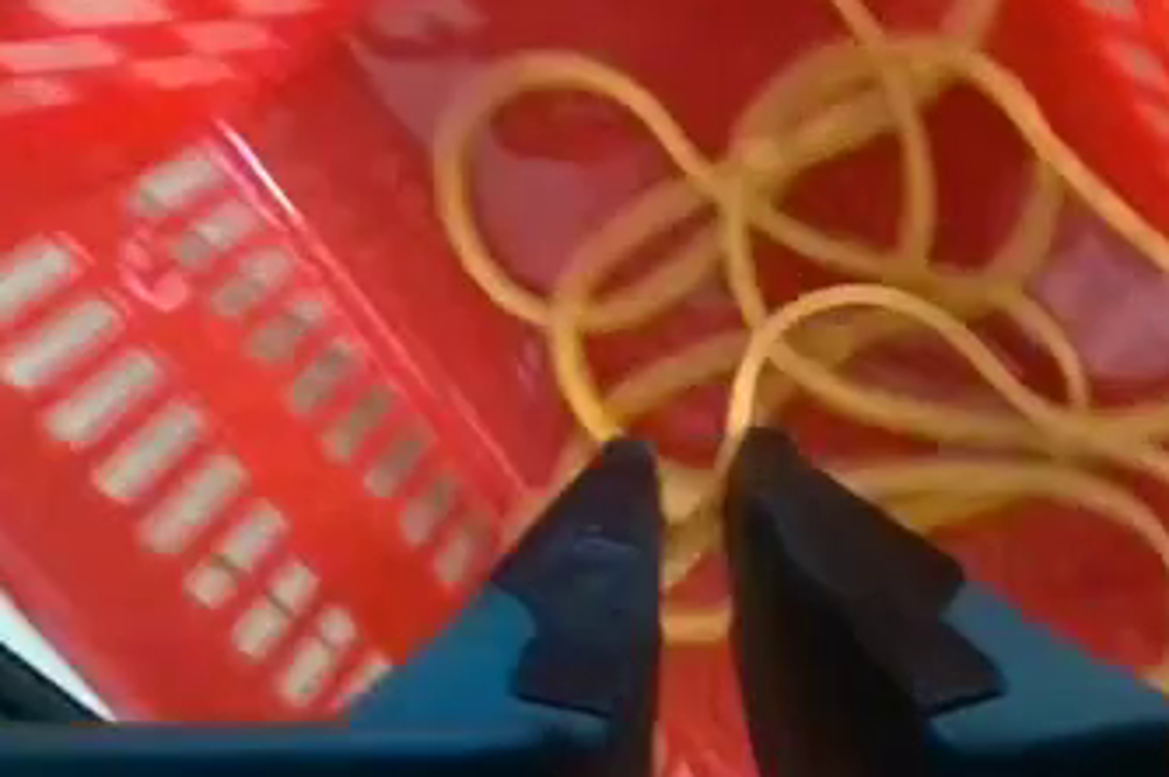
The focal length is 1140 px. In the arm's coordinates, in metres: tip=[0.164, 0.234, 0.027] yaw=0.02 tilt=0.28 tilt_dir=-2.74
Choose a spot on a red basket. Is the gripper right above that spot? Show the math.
Red basket: at (71, 204)
Where the gripper would land: (747, 343)
Error right in the image ≈ -0.068 m
Error up in the image ≈ 0.020 m
Image right, in the arm's axes = (cos(yaw), sin(yaw)) = (cos(0.02), sin(0.02)) = (1.000, 0.020)
Image up, in the arm's axes = (-sin(yaw), cos(yaw)) = (-0.020, 1.000)
Move = error right · image right + error up · image up = -0.068 · (1.000, 0.020) + 0.020 · (-0.020, 1.000) = (-0.068, 0.019) m
New position = tip + move = (0.164, 0.234) + (-0.068, 0.019) = (0.096, 0.253) m
Length of the move = √((-0.068)² + 0.019²) = 0.071 m
Lined up (within 0.02 m)? 0.071 ≥ 0.02, so no
